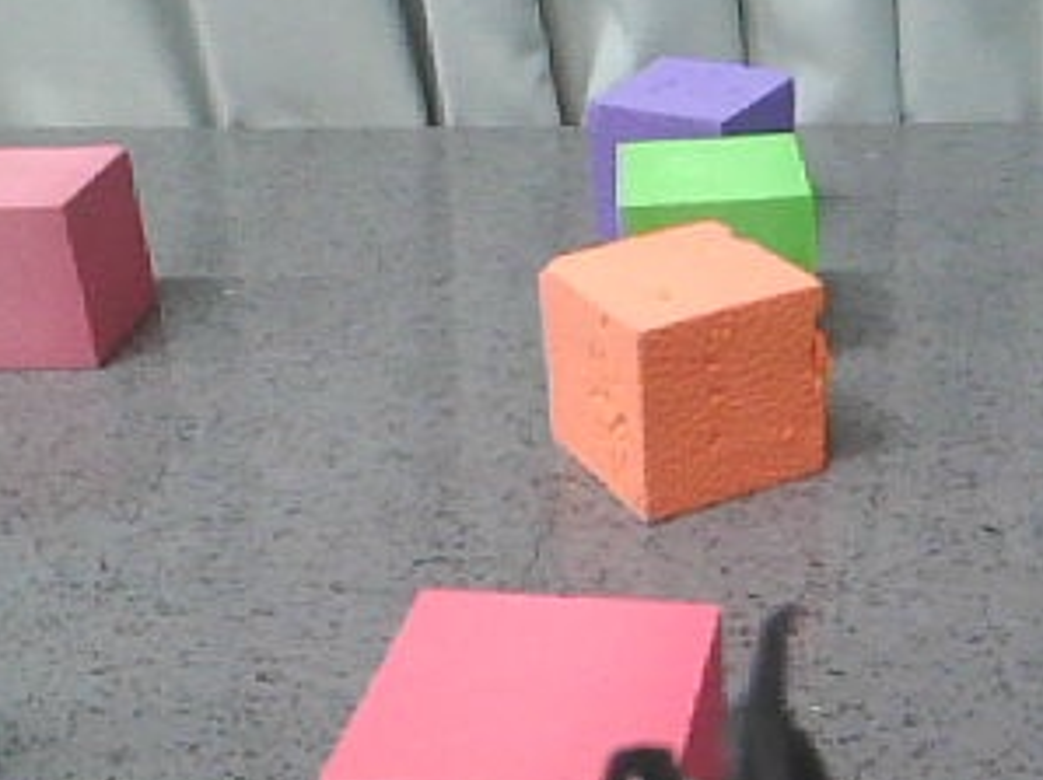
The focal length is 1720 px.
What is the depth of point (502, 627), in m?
0.335
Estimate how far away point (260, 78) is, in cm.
82.0
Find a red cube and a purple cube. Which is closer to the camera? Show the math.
Red cube: at (19, 246), depth ≈ 57.2 cm
Purple cube: at (680, 92), depth ≈ 65.0 cm
Compare the depths: 57.2 < 65.0
Closer: red cube
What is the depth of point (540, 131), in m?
0.806
